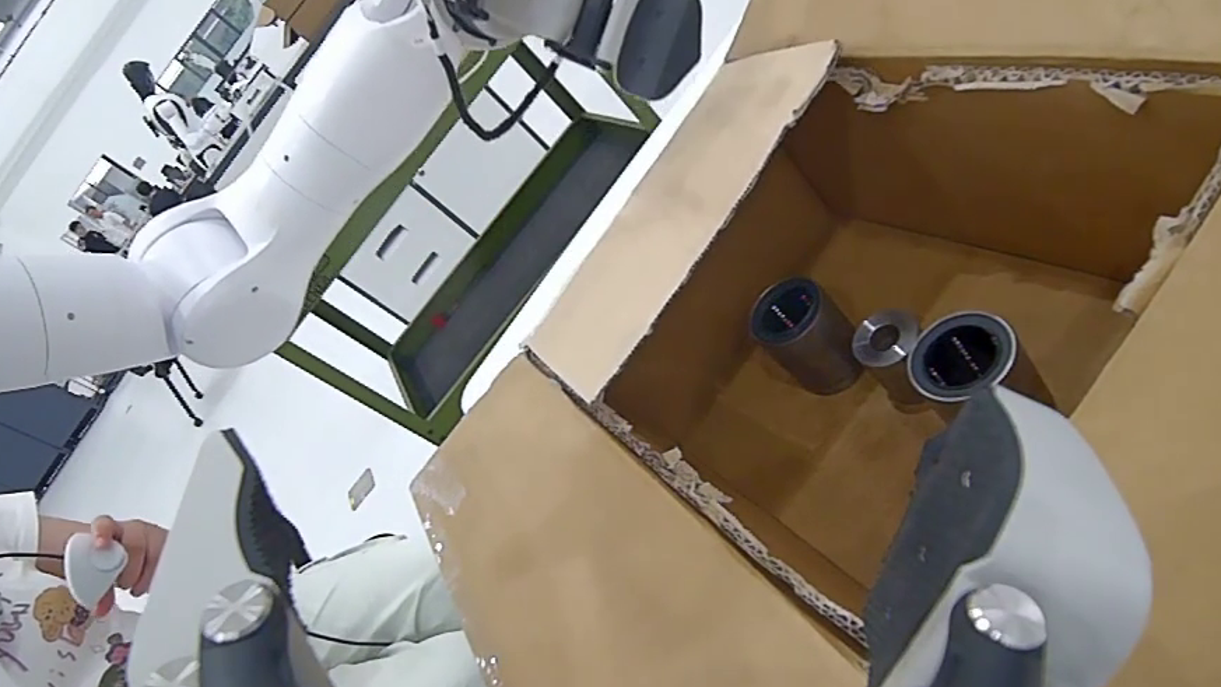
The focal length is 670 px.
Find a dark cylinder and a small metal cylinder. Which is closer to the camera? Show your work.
Dark cylinder: pixel (965, 356), depth ≈ 33.5 cm
Small metal cylinder: pixel (797, 325), depth ≈ 43.6 cm
Comparison: 33.5 < 43.6
Closer: dark cylinder
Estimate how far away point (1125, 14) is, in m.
0.231
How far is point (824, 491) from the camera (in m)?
0.418
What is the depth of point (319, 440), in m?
2.596
